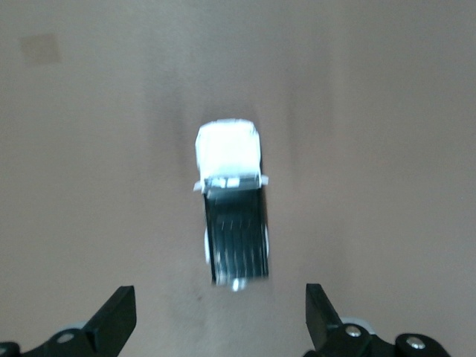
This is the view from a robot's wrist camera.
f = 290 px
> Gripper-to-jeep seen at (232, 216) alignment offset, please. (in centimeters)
Just 0.4 cm to the right and 3.0 cm up.
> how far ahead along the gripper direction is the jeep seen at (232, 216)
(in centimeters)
That'd be 6.3 cm.
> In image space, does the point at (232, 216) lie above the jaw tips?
Yes.
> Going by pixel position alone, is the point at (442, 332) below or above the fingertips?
The point at (442, 332) appears below the fingertips in the image.
